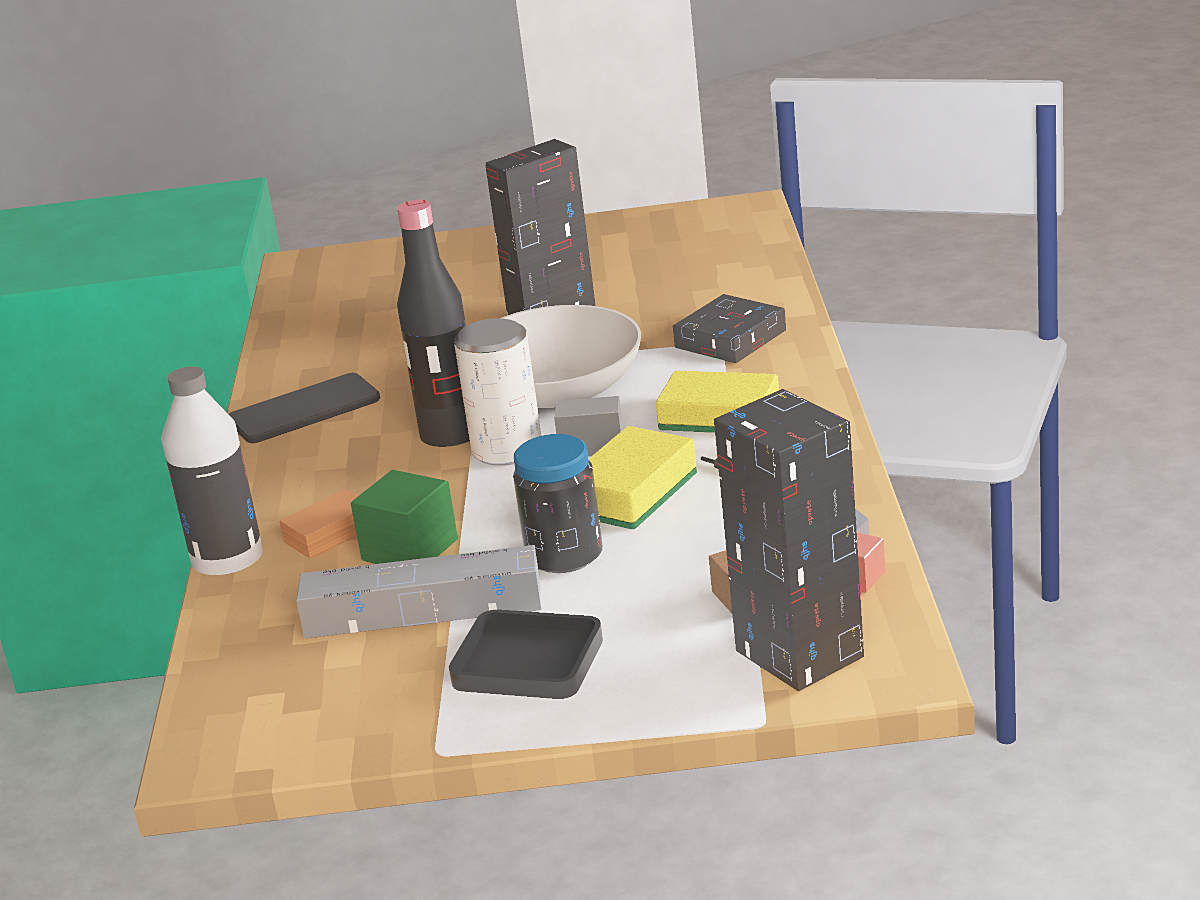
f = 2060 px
camera to the bottle seen at column 209, row 478 distance pls
Answer in feet. Number only.
5.7

Check whether the distance from the camera to the block seen at column 590, row 420 exceeds 9 ft. Write 1 for yes and 0 for no.
0

Measure the straight-line distance from the surface at column 224, row 396 to the block seen at column 590, row 420. Answer in feet. Number only.
4.5

quick q: the surface at column 936, row 758 farther from cam than the bowl seen at column 577, row 350? Write 1 for yes and 0 for no.
1

Estimate depth: the phone seen at column 303, row 407. Answer in feet. Number only.
6.6

4.8 ft: is the surface at column 476, row 817 farther than that from the camera? Write 1 for yes and 0 for no.
1

Checking: how far is the phone seen at column 303, row 407 from the bowl seen at column 577, row 350? Answer in feet. Number only.
0.9

What depth does the camera see the surface at column 733, row 379 at? Answer in feet. Number only.
6.3

